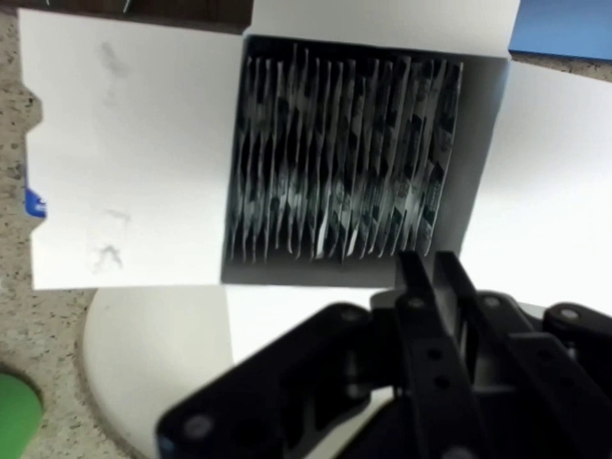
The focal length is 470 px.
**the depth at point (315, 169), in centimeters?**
21.4cm.

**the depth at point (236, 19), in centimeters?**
30.5cm.

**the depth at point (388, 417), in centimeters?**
8.8cm.

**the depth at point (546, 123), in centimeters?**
18.0cm.

